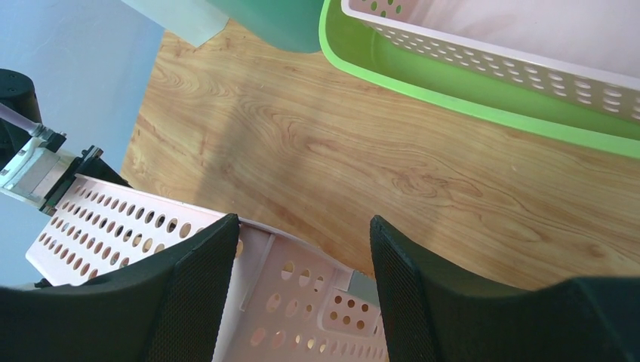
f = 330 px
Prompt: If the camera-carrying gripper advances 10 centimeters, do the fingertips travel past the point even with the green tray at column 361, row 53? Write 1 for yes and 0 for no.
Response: 0

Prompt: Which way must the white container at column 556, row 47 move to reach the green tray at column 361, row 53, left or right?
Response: Left

